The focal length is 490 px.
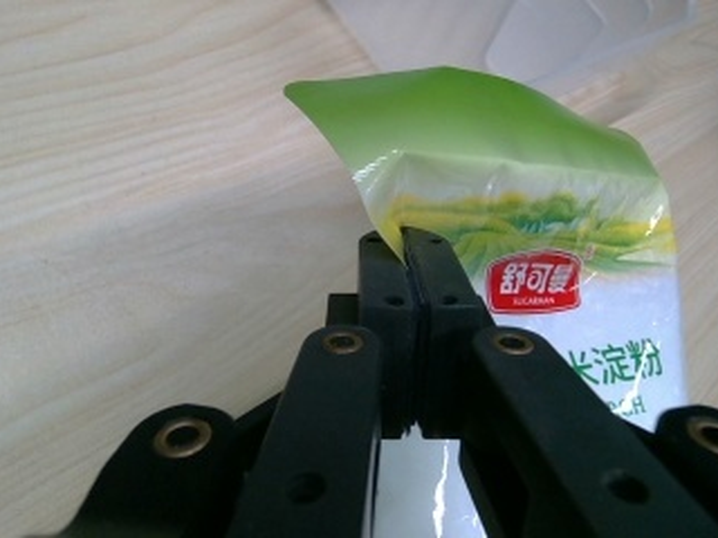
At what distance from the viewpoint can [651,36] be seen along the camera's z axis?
1.288ft

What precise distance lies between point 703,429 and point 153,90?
21.7 cm

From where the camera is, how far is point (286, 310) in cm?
18.6

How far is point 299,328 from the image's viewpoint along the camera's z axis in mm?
186

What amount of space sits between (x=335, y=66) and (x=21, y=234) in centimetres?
16.1

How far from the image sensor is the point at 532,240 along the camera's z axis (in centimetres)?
13.0

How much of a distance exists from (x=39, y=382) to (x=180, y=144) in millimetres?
102

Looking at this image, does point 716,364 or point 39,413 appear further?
point 716,364

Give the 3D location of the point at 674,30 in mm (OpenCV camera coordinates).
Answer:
(272, -206, 413)

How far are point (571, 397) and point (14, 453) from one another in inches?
5.99

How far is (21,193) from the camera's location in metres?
0.170

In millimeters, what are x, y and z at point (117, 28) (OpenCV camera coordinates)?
(-105, -105, 212)

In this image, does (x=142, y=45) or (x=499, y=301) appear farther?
(x=142, y=45)

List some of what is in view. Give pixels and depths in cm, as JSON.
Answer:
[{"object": "green pouch", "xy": [550, 258], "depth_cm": 13.0}]

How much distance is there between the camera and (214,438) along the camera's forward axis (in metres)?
0.060

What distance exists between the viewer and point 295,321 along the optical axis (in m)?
0.186

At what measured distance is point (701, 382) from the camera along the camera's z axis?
0.248 m

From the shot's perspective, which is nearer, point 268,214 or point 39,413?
point 39,413
